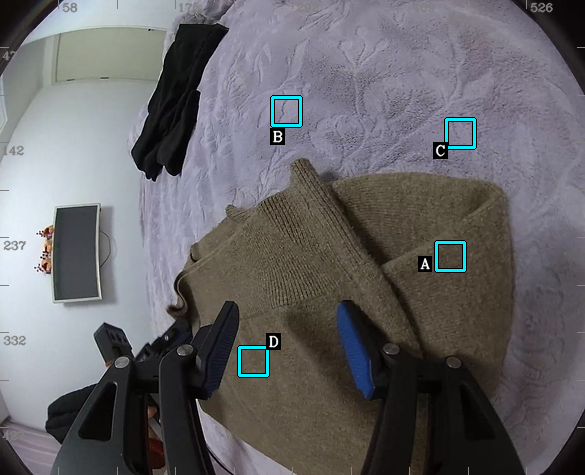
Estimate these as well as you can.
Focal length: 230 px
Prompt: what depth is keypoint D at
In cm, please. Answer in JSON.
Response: {"value_cm": 18.7}

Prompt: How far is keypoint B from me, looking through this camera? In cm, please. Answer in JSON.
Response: {"value_cm": 16.0}

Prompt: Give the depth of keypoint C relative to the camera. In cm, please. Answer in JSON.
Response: {"value_cm": 7.2}

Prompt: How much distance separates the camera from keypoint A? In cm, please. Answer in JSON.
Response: {"value_cm": 7.4}

